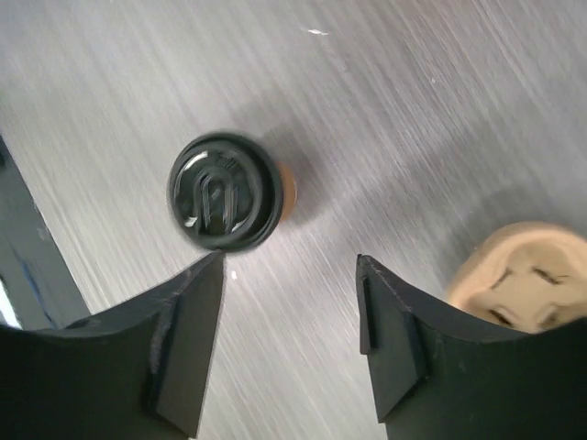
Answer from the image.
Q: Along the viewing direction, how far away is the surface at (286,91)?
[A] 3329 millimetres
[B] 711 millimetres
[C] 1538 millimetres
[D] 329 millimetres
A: [D] 329 millimetres
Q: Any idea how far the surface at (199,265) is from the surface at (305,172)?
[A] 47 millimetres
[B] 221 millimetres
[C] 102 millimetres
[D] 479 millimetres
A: [B] 221 millimetres
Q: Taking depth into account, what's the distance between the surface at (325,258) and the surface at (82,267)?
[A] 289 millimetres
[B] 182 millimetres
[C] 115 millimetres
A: [A] 289 millimetres
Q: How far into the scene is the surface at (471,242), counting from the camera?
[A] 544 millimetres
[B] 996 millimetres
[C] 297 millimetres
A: [C] 297 millimetres
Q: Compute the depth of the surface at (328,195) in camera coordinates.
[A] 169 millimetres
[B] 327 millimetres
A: [B] 327 millimetres
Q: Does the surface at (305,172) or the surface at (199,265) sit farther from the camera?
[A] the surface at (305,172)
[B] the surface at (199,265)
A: [A] the surface at (305,172)
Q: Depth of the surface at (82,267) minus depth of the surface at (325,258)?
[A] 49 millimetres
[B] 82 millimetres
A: [B] 82 millimetres
